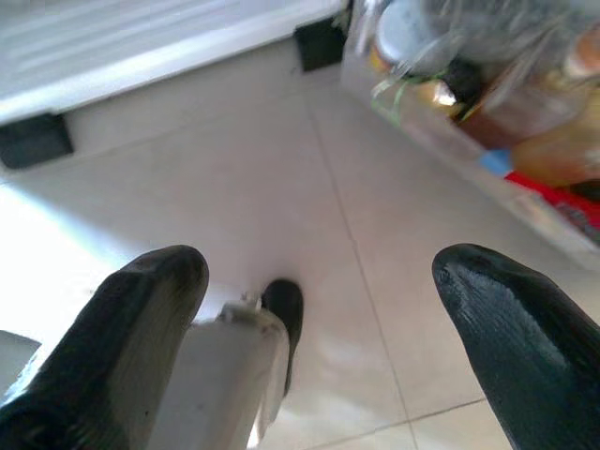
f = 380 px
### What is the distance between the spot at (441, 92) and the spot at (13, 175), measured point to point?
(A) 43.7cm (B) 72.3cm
(B)

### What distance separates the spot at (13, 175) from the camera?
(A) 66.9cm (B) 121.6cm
(A)

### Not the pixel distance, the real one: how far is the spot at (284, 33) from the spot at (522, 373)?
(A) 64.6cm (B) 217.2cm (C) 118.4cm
(A)

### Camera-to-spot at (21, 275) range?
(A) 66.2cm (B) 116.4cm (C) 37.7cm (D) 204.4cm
(A)

